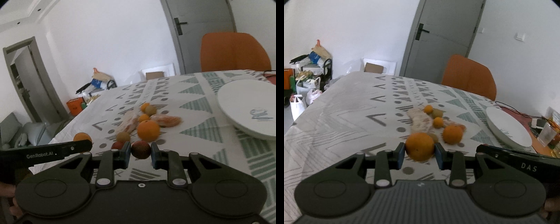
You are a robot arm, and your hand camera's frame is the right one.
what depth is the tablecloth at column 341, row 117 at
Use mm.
227 mm.
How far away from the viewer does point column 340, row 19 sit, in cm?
105.3 cm.
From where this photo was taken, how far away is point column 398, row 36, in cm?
138.6 cm.
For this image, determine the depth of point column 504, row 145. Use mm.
304 mm.
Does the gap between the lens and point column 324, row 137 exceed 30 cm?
Nope.
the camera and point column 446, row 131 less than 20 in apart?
Yep.
